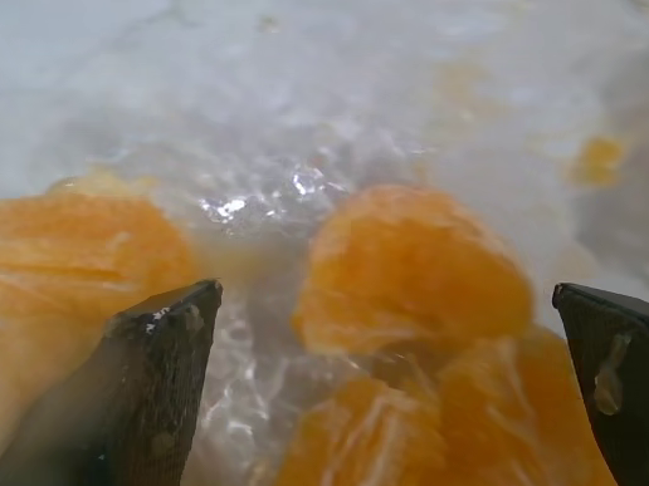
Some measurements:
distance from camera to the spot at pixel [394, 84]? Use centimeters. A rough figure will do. approx. 14 cm
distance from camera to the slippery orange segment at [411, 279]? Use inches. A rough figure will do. approx. 4 in
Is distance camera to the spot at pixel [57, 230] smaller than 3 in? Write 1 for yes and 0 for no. 0
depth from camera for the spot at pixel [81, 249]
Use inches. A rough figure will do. approx. 4 in
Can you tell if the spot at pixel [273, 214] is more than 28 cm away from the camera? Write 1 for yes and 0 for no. 0
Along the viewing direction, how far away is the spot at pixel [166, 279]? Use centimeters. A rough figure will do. approx. 10 cm
